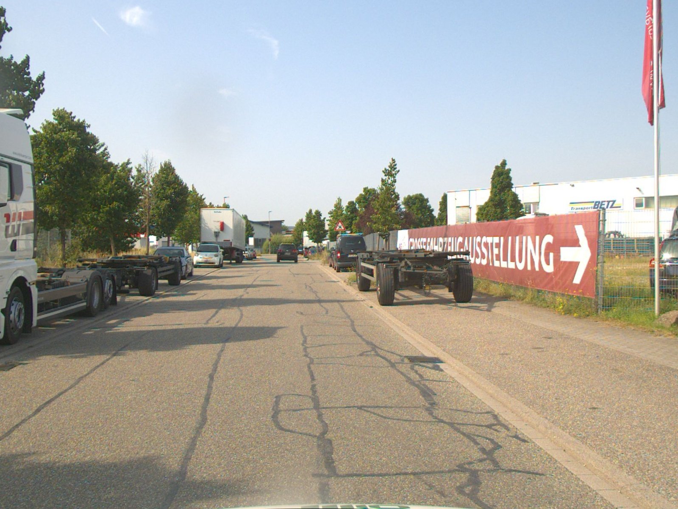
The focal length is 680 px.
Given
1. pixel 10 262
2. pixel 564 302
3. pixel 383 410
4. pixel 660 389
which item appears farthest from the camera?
pixel 564 302

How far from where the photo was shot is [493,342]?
35.6ft

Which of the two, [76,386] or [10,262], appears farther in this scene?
[10,262]

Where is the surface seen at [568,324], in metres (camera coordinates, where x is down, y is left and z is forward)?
(1.21, -4.17, 12.57)

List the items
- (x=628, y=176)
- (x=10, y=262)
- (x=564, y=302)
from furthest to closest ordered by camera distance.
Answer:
(x=628, y=176) > (x=564, y=302) > (x=10, y=262)

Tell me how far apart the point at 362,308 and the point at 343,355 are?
24.0ft

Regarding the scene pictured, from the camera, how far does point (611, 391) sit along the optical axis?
7151 millimetres

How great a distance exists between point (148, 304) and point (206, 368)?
11119 mm

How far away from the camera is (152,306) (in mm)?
18934

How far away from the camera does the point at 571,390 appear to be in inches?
290

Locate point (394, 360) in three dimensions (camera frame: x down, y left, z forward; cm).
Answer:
(141, -78, 959)

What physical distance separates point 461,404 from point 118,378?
415cm

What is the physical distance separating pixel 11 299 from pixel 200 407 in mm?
5673

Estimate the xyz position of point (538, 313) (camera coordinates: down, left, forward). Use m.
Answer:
(1.19, -4.22, 14.62)

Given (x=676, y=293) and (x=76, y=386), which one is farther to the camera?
(x=676, y=293)

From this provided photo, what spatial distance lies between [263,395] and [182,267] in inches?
833

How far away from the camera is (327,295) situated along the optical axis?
2169cm

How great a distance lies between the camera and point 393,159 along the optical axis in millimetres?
25827

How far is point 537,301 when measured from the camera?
1645 cm

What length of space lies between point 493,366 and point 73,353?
6.44 m

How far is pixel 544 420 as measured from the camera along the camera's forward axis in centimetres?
625

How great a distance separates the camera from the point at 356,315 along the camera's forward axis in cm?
1562

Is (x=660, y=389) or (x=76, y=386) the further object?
(x=76, y=386)
